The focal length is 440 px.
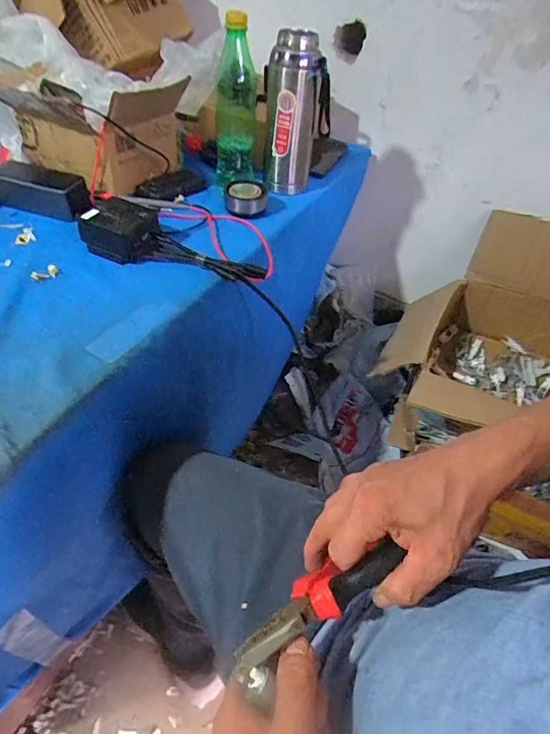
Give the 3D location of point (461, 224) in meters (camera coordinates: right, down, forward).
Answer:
(0.406, -0.311, 0.965)

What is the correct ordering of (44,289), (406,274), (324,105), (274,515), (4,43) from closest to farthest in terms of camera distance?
1. (274,515)
2. (44,289)
3. (324,105)
4. (4,43)
5. (406,274)

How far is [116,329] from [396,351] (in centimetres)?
57.2

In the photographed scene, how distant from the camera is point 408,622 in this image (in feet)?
0.995

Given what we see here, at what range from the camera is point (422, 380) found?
2.393ft

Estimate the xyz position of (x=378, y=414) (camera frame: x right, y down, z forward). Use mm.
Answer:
(250, 116, 1073)

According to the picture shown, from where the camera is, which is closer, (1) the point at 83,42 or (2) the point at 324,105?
(2) the point at 324,105

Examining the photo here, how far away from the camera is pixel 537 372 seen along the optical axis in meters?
0.931

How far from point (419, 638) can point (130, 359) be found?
356mm

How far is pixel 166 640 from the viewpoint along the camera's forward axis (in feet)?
2.317

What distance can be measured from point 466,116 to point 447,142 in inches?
2.08

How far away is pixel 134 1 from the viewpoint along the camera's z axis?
811mm

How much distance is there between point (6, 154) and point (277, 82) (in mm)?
440

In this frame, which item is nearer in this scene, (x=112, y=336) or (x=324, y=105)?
(x=112, y=336)

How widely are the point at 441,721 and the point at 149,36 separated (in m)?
1.072

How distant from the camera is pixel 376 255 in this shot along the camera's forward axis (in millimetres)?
1086

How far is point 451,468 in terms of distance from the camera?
0.289 meters

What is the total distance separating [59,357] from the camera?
46.1 centimetres

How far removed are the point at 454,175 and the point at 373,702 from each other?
2.993 ft

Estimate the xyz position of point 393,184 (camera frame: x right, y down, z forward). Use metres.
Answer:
(0.249, -0.384, 0.932)

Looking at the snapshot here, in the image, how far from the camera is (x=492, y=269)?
917mm

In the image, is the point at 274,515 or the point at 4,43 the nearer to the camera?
the point at 274,515

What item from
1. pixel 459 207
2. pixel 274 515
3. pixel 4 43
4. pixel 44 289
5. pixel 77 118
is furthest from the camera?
pixel 459 207
